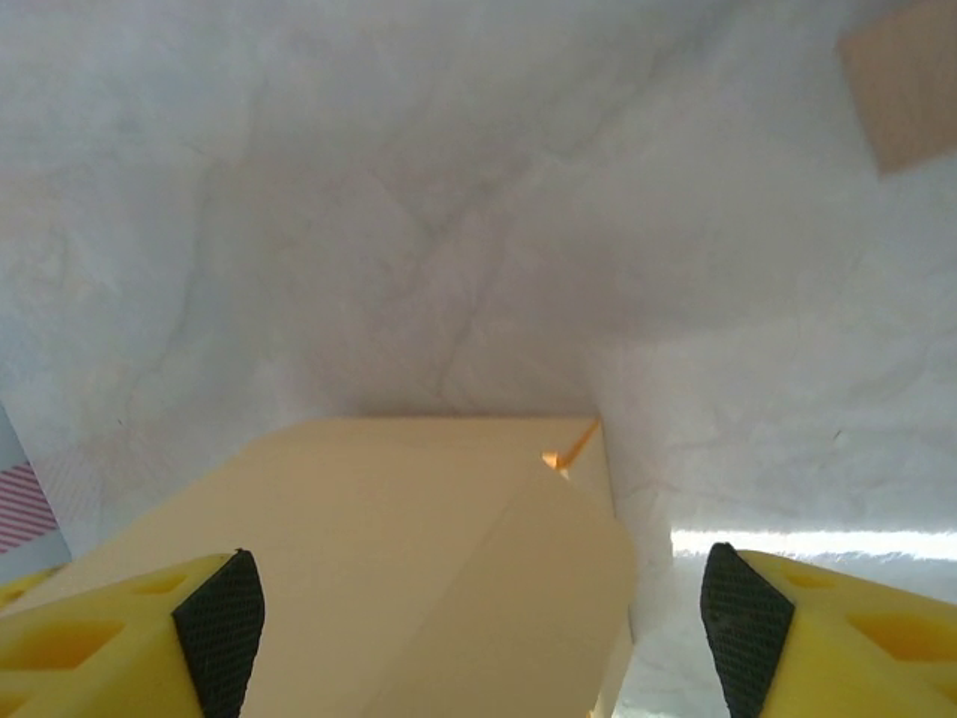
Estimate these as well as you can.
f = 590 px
**Question:** How much does the wrist need to advance for the fingertips to be even with the paper box near (456, 524)?
[A] 5.8 centimetres
[B] 11.3 centimetres
[C] 1.5 centimetres
[D] 3.0 centimetres
**Answer:** A

**Question:** Does the direction the gripper faces take it within 2 centimetres of the paper box near (456, 524)?
[A] Yes
[B] No
**Answer:** B

